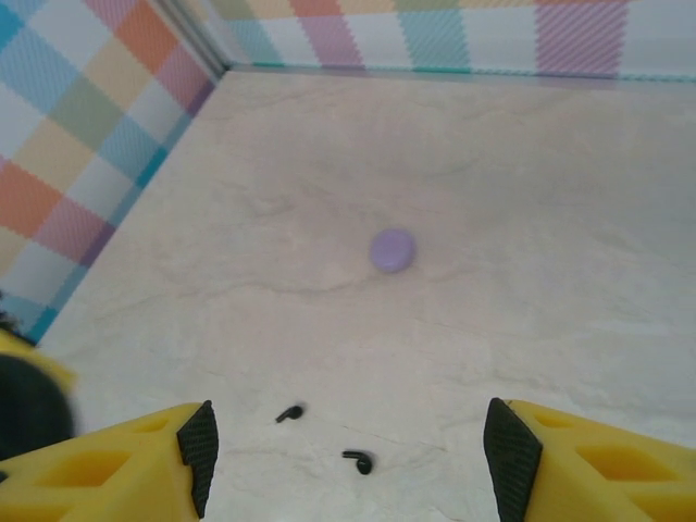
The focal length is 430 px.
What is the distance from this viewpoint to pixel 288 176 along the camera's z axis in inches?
24.10

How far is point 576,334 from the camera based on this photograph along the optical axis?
37.4 cm

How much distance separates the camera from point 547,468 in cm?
6.5

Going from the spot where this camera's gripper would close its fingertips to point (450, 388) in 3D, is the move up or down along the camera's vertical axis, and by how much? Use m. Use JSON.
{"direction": "down", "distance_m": 0.082}

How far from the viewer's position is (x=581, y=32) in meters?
0.465

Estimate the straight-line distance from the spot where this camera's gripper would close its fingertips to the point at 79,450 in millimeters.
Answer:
51

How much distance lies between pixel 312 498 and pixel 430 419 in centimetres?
13.4

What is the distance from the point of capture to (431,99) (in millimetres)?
571

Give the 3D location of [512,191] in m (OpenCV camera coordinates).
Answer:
(0.184, -0.076, 0.461)

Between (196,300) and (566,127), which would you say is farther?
(196,300)

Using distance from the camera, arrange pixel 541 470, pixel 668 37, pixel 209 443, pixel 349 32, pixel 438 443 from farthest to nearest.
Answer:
pixel 349 32
pixel 668 37
pixel 438 443
pixel 209 443
pixel 541 470

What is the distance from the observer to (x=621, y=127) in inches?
17.49

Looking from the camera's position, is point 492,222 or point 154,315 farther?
point 154,315

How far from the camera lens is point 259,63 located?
2.631 ft

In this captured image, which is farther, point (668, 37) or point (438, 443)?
point (668, 37)

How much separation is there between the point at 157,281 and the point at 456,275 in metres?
0.429

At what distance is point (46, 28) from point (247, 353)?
56.6 cm

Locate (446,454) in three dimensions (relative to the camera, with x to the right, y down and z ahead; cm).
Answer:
(9.1, 16.8, 37.3)

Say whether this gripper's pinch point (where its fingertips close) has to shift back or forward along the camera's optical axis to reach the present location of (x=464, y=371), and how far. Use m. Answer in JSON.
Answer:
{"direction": "forward", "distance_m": 0.305}

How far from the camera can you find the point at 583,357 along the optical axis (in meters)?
0.364

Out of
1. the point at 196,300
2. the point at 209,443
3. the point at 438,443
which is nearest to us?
the point at 209,443

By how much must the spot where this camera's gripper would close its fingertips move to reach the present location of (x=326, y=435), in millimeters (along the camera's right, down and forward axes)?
(-17, 136, 329)

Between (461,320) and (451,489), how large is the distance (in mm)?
151

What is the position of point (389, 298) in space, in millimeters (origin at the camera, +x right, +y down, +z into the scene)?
(51, 39, 463)

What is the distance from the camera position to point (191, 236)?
637 millimetres

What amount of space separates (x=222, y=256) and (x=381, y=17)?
391mm

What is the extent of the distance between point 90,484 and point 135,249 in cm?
67.4
